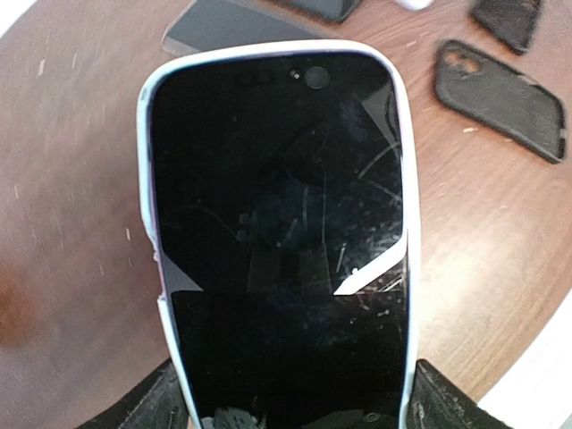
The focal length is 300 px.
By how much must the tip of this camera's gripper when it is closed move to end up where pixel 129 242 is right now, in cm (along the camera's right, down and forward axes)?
(-12.5, -3.9, 11.1)

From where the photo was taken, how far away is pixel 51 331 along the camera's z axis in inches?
7.75

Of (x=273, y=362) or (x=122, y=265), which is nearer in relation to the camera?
(x=273, y=362)

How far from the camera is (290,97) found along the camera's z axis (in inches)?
2.91

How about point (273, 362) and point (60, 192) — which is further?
point (60, 192)

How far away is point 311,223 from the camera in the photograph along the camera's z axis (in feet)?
0.253

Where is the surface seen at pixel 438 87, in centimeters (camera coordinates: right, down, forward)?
(11.9, -11.3, 21.1)

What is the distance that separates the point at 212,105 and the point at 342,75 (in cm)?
3.6

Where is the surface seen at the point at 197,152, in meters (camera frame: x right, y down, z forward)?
(-0.025, -0.019, 0.075)

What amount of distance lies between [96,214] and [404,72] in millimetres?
274

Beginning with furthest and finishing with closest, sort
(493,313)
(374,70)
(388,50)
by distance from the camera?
(388,50)
(493,313)
(374,70)

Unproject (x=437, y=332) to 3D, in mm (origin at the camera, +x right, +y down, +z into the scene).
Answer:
(106, 80, 196)

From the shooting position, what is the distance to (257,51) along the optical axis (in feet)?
0.236

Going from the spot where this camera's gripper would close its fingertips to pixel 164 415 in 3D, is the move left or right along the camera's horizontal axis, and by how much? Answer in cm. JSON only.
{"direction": "left", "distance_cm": 4.3}

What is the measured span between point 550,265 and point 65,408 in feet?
1.525

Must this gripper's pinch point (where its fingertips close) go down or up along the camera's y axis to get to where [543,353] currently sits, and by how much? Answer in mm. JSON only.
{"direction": "down", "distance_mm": 65}

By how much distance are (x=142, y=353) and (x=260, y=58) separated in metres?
0.217

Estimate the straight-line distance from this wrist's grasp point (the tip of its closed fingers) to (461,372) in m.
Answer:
0.177

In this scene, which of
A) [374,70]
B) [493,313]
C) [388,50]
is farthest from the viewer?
[388,50]

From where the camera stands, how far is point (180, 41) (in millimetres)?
219

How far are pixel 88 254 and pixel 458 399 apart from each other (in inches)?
9.97

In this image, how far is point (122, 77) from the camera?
0.217 metres

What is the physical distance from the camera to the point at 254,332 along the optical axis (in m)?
0.080

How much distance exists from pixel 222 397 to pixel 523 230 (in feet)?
0.823

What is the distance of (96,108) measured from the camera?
214 mm

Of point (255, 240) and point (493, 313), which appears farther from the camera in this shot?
point (493, 313)

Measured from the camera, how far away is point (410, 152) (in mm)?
76
